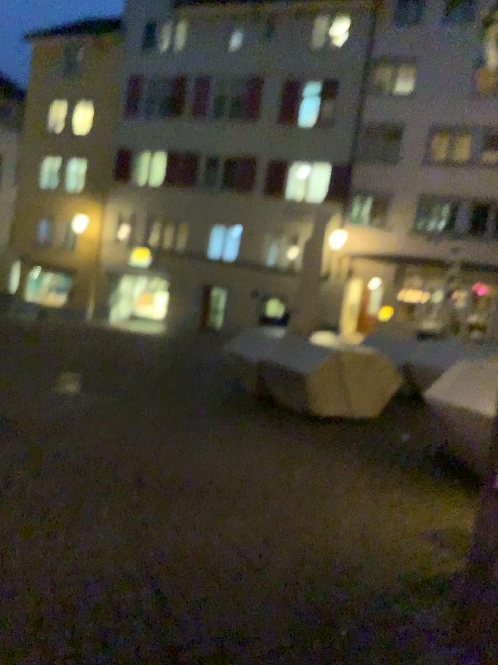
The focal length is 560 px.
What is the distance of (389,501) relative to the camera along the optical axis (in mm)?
3648

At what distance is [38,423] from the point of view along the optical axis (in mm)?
4656

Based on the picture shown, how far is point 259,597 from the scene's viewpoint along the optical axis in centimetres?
239

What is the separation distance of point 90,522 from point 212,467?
1.18m

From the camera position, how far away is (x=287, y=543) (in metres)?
2.94

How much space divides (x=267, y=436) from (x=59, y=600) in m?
2.84

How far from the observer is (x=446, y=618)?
237 cm

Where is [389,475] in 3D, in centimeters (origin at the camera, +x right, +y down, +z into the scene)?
(105, 111, 417)

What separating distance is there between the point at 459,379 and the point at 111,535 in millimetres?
3173

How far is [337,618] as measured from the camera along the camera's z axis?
231 cm

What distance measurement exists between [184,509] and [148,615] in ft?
3.47

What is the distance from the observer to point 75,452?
13.3 ft

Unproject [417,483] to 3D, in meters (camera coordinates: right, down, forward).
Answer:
(1.22, 1.14, 4.05)

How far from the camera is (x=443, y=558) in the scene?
2910mm

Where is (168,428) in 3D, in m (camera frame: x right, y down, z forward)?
(-0.68, 0.89, 4.83)

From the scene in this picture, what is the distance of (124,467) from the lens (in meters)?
3.82
